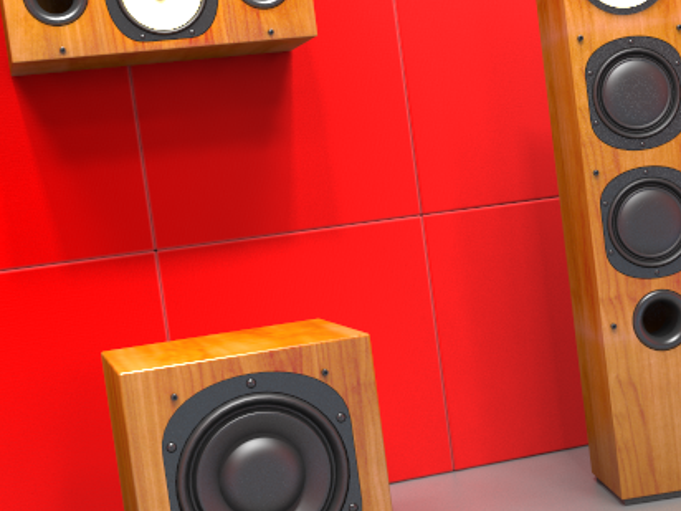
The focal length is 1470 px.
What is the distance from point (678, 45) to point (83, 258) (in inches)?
43.5

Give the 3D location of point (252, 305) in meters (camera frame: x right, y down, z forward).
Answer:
(-0.16, 0.09, 2.73)

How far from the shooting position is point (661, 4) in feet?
7.62

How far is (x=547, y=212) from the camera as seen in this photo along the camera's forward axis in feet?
9.37

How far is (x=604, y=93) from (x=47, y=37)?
2.93ft

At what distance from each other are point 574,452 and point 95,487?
91 cm

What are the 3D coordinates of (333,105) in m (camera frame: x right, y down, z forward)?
(-0.01, -0.28, 2.76)

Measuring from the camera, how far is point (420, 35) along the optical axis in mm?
2791

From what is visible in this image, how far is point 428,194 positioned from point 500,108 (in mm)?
220

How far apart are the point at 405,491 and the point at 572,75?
862 millimetres

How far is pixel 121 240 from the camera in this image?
2.68 meters

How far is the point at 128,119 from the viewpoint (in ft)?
8.78

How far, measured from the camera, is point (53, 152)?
2649mm

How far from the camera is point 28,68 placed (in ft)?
8.29

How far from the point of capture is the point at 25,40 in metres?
2.41

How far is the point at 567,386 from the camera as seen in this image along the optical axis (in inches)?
113

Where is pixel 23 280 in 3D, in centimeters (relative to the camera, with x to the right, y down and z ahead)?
(-55, 4, 264)

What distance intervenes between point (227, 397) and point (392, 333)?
73 cm
